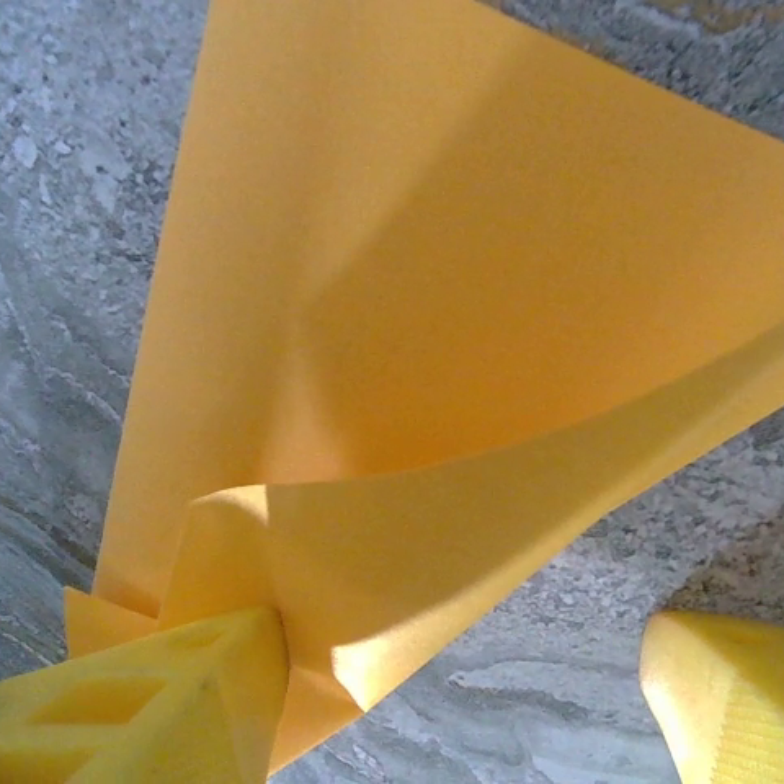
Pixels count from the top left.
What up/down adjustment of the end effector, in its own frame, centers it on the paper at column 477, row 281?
Up 5.1 cm
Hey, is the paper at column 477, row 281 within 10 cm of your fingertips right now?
Yes
